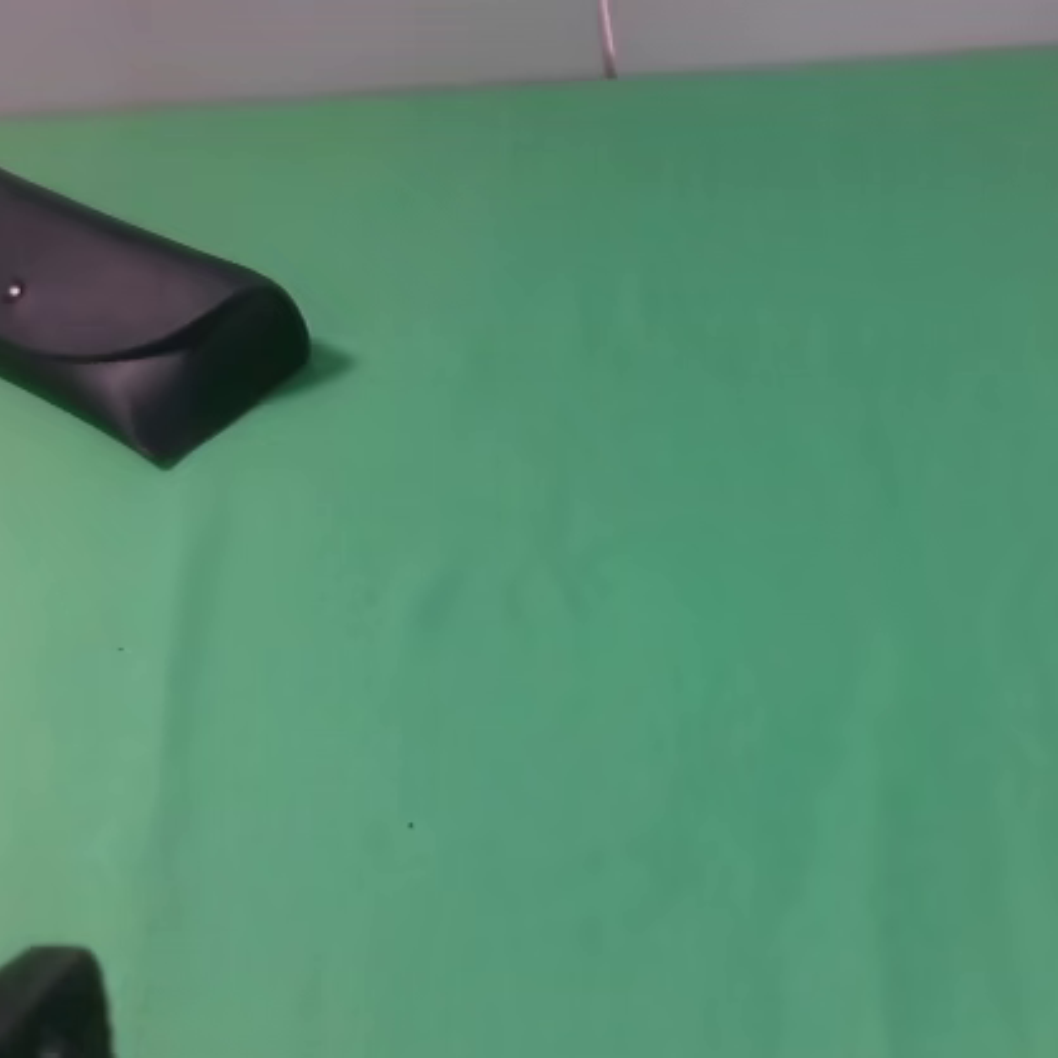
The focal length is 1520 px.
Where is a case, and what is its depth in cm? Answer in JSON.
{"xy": [82, 310], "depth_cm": 53.5}
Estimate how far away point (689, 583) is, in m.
0.470
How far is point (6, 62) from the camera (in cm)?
65.7
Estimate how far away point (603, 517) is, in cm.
49.3
